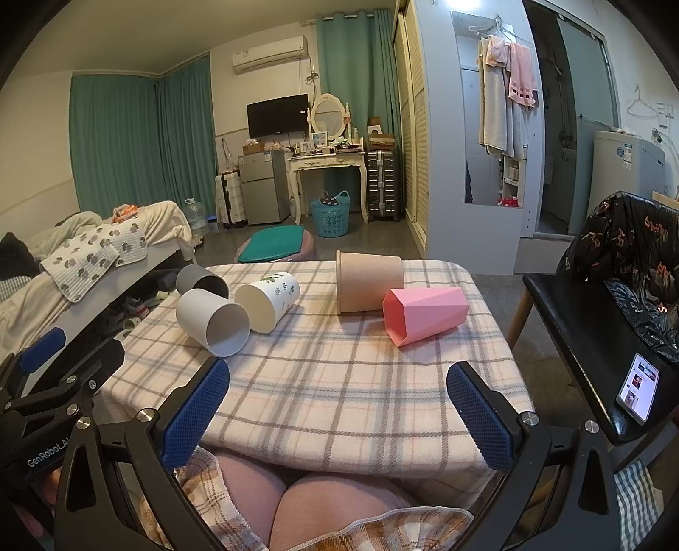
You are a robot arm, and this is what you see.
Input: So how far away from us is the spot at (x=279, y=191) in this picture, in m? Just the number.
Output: 2.646
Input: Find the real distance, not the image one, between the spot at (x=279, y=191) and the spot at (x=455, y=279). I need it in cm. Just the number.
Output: 258.2
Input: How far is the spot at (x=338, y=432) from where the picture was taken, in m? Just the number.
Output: 0.208
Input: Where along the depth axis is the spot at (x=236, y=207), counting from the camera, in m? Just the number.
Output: 2.682
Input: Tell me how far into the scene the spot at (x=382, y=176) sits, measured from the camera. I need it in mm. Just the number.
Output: 2277
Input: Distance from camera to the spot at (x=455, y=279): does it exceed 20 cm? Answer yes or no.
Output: Yes
